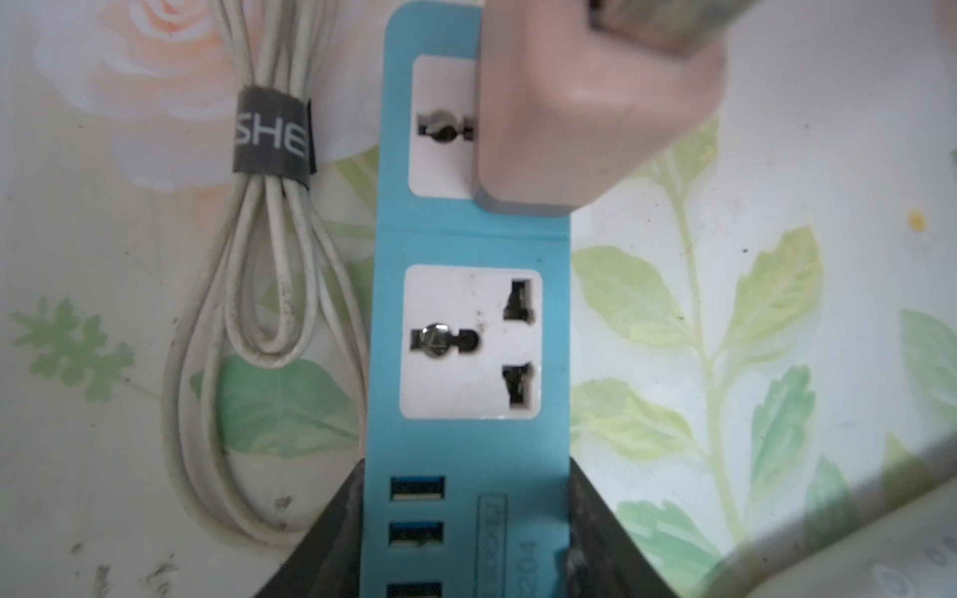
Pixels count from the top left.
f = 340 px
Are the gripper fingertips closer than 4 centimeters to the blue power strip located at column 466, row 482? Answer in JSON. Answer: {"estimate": true}
